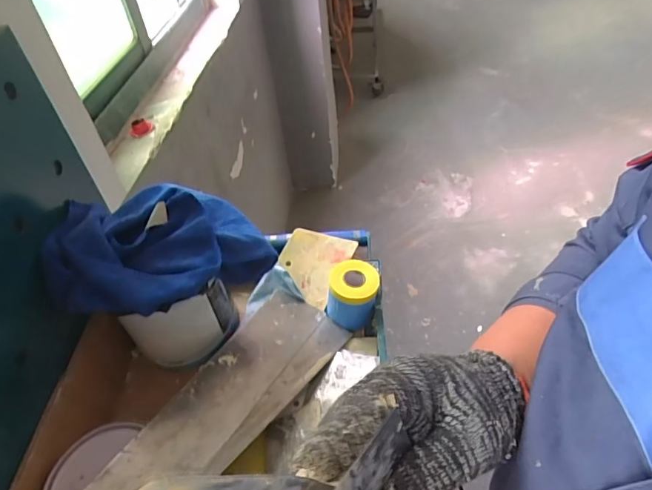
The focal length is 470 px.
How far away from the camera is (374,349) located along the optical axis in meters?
0.682

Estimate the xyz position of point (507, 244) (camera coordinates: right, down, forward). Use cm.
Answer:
(67.9, -0.3, 173.1)

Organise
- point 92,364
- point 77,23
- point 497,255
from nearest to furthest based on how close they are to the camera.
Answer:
point 92,364, point 77,23, point 497,255

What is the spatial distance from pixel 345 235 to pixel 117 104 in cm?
53.2

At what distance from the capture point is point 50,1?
47.62 inches

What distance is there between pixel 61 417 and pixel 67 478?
0.225ft

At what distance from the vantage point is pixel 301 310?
2.337ft

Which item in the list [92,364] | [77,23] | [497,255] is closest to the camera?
[92,364]

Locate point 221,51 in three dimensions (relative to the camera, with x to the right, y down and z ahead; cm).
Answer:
(-28.4, -52.9, 127.3)

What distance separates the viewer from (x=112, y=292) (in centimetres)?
52.8

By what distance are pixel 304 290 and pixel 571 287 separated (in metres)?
0.444

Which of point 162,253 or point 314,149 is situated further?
point 314,149

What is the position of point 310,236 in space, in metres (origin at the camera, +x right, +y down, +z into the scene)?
(-0.026, -0.013, 0.763)

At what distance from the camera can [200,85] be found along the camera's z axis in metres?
1.130

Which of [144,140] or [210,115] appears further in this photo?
[210,115]

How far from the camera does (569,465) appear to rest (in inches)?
9.79

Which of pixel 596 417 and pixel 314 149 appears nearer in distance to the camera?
pixel 596 417

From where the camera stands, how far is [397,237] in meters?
1.838

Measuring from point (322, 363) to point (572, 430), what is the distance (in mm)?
424

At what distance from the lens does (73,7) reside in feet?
3.711

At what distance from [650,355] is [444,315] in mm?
1372

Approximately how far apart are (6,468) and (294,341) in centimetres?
34.7

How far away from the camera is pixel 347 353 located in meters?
0.664
